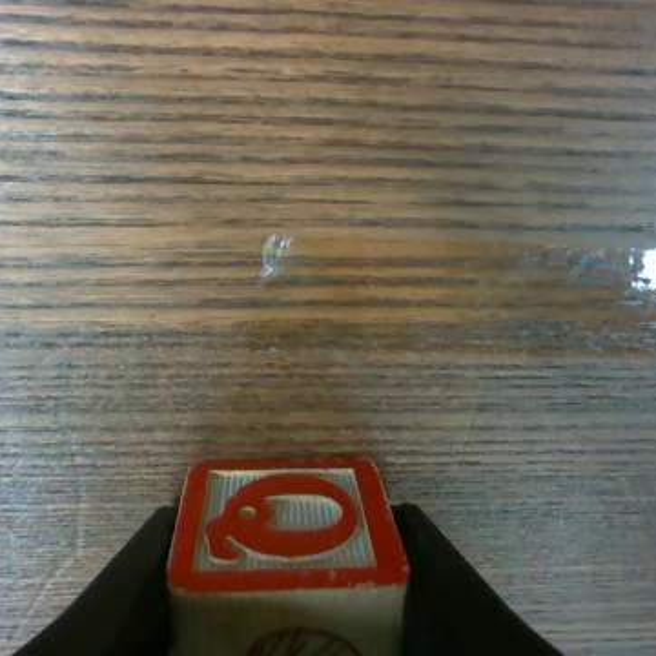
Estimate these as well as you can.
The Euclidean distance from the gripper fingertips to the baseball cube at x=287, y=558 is 24mm.
